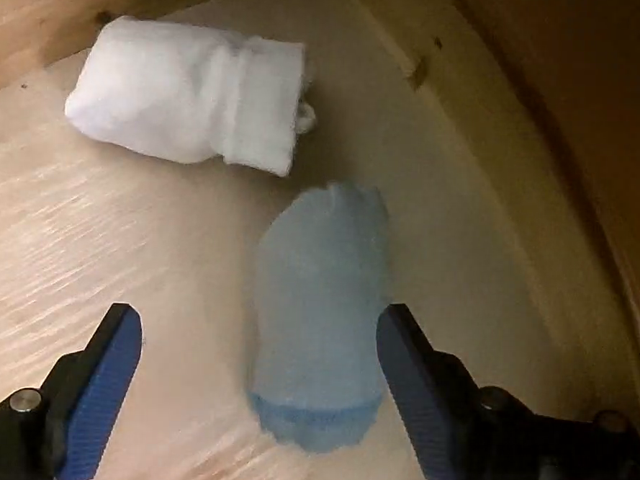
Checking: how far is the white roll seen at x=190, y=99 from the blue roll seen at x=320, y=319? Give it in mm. ~89 millimetres
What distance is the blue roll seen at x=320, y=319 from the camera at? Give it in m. ~0.147 metres
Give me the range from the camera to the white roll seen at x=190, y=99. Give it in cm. ~15.4 centimetres
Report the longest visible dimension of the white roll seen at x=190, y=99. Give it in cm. ~9.0 centimetres
